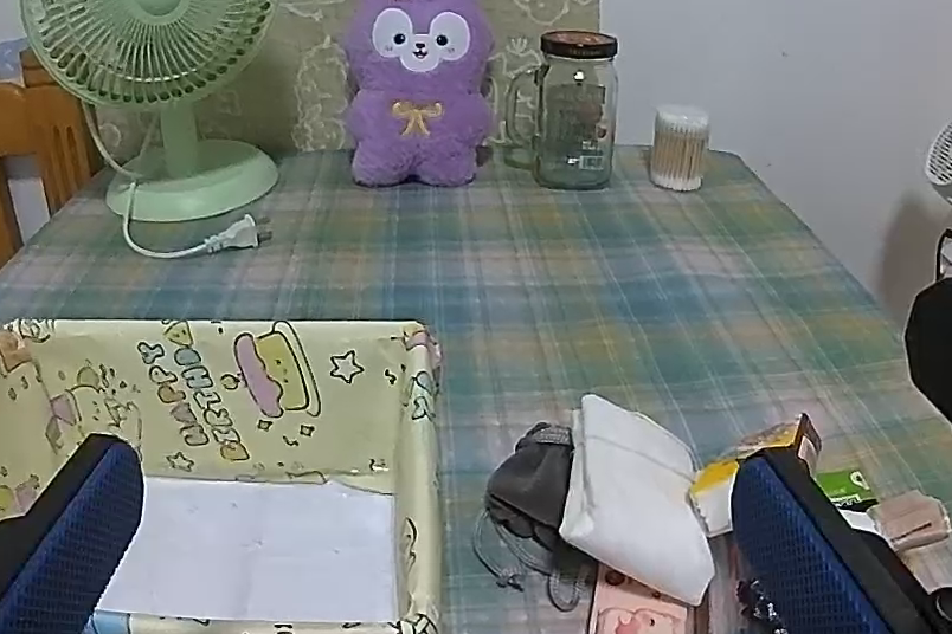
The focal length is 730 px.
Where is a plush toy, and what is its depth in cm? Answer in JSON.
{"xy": [420, 78], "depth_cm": 65.5}
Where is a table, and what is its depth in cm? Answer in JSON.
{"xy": [545, 261], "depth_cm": 55.3}
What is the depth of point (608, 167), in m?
0.685
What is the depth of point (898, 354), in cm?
42.2
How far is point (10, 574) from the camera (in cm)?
7.2
